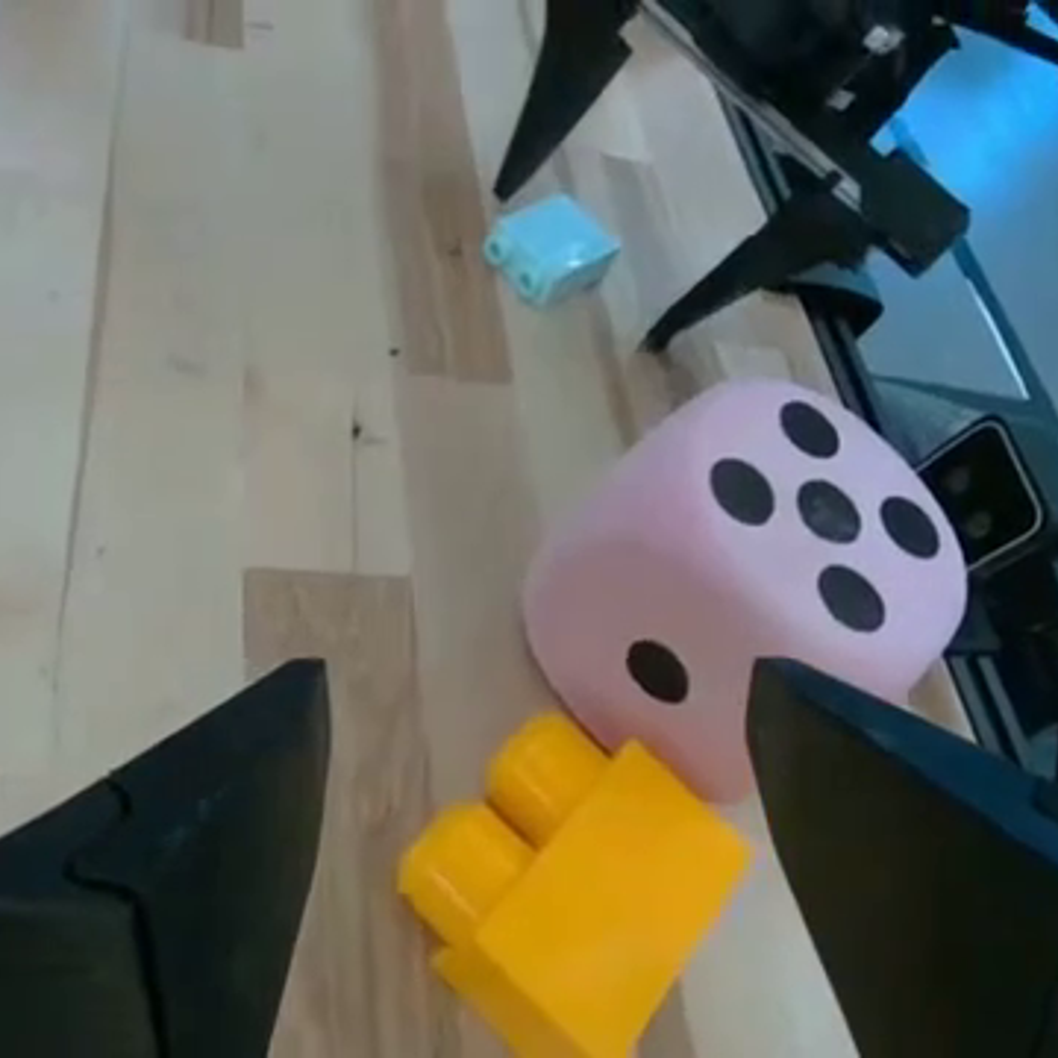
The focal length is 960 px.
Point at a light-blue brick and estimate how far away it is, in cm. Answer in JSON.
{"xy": [548, 251], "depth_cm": 33.7}
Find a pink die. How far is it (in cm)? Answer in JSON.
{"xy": [750, 577], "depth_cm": 20.0}
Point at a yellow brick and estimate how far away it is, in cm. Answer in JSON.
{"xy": [571, 877], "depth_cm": 20.4}
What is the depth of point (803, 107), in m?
0.304
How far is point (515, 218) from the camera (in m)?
0.341
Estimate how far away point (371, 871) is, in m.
0.222
